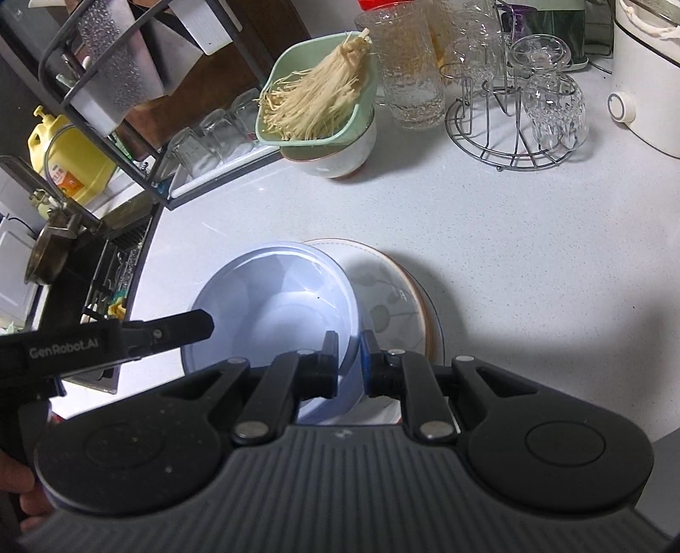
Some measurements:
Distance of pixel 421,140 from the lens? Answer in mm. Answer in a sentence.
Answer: The estimated depth of pixel 421,140 from the camera is 358 mm.
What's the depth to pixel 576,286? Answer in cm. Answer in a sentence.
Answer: The estimated depth of pixel 576,286 from the camera is 21.4 cm.
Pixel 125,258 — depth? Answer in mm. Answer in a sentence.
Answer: The z-distance from the camera to pixel 125,258 is 652 mm.
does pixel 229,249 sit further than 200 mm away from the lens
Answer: Yep
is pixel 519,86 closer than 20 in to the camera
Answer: Yep
